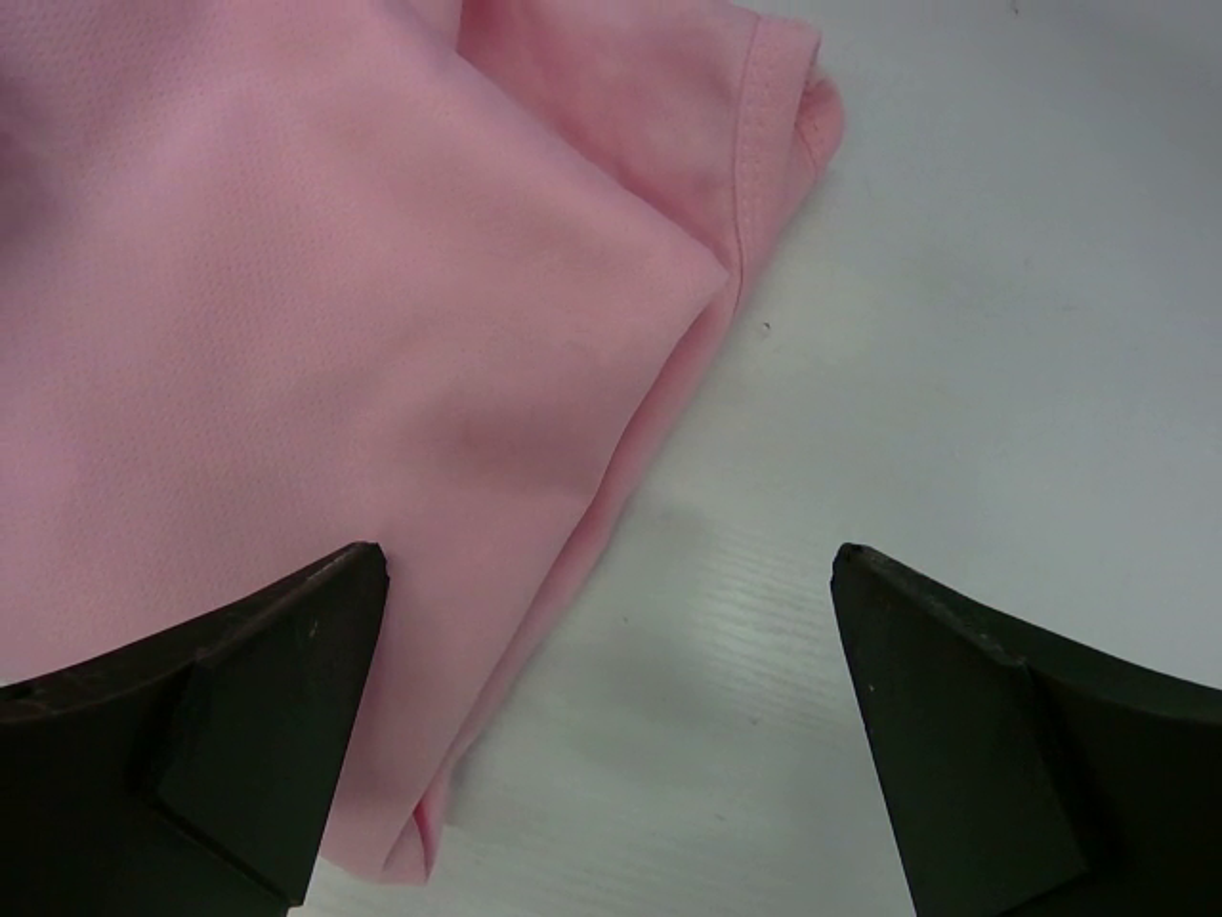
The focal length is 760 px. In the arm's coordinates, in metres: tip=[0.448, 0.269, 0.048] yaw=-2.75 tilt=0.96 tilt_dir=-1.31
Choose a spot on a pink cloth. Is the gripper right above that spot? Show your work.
Pink cloth: pixel (392, 272)
Going straight down, the gripper lands at: (589, 556)
Error right in the image ~ -0.043 m
Error up in the image ~ 0.057 m
Image right, in the arm's axes = (cos(yaw), sin(yaw)) = (cos(-2.75), sin(-2.75)) = (-0.924, -0.382)
Image up, in the arm's axes = (-sin(yaw), cos(yaw)) = (0.382, -0.924)
Move = error right * image right + error up * image up = -0.043 * (-0.924, -0.382) + 0.057 * (0.382, -0.924) = (0.062, -0.036) m
New position = tip + move = (0.448, 0.269) + (0.062, -0.036) = (0.510, 0.233) m
Distance to move = sqrt(0.062**2 + (-0.036)**2) = 0.072 m
Lined up (within 0.02 m)? 0.072 >= 0.02, so no
